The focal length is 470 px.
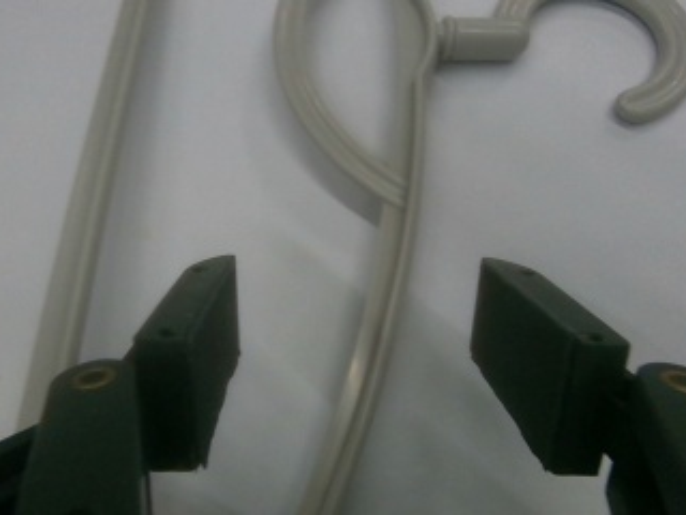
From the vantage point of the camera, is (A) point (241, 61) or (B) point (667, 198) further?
(A) point (241, 61)

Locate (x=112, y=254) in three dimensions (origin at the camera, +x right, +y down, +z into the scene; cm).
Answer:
(-6.8, -0.1, 13.3)

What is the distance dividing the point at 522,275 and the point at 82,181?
13.0 centimetres

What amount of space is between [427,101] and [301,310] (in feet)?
0.258

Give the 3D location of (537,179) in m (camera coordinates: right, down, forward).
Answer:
(0.057, -0.023, 0.140)

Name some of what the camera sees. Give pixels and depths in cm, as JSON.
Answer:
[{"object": "hook", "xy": [676, 71], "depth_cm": 15.0}]

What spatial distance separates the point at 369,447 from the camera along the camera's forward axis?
0.373ft

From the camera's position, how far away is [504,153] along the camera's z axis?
14.3cm

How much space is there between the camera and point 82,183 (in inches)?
5.57

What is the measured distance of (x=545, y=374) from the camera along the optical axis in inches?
2.97

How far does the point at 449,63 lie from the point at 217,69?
78 mm

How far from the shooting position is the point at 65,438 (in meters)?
0.049

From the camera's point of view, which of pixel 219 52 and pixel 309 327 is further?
pixel 219 52

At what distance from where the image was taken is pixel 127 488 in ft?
0.144

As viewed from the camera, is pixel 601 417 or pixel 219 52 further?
pixel 219 52

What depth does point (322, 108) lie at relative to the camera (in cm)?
14.1

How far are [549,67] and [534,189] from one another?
0.046 metres

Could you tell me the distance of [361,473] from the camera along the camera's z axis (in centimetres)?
11.2
